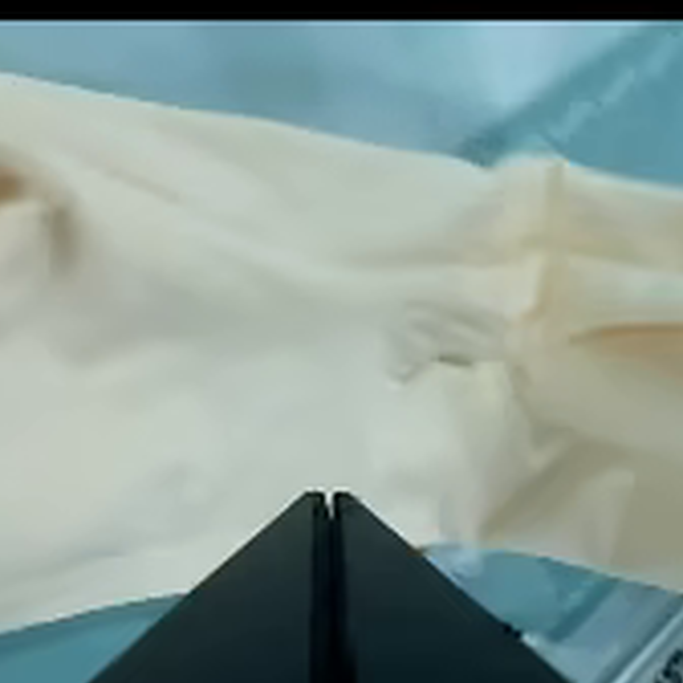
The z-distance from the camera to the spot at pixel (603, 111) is 44.2 centimeters.
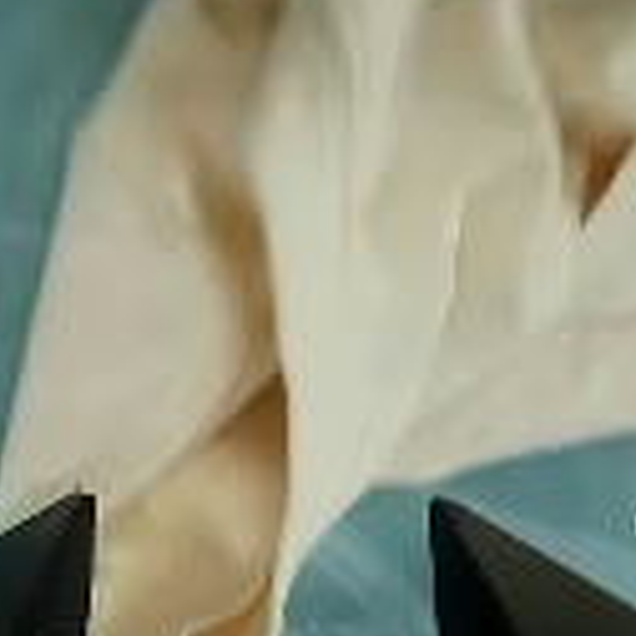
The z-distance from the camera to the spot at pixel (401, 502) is 35.1 centimeters.
